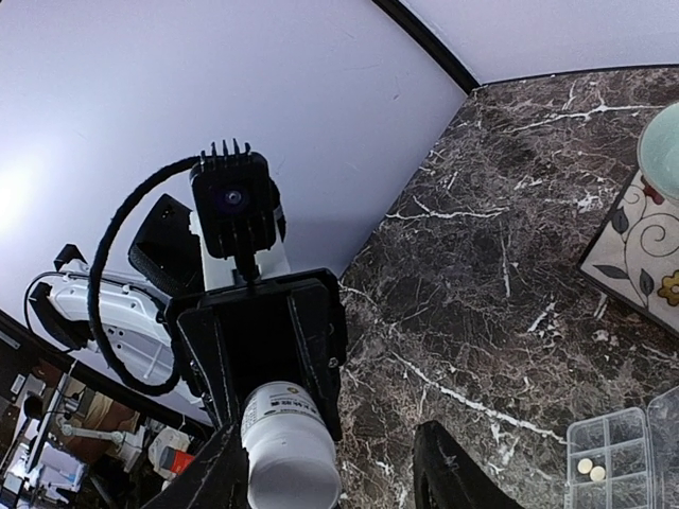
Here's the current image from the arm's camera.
> Could you estimate how far the patterned tile seen at 637,255 is from the camera? Answer in meters. Roughly is fine.
0.25
> Could you work out the distance between point 197,288 and the patterned tile seen at 637,255? Answer in meters. Roughly is fine.
0.37
> How much distance lies between point 28,344 and point 601,144, point to point? Answer in meters. Roughly is fine.
1.06
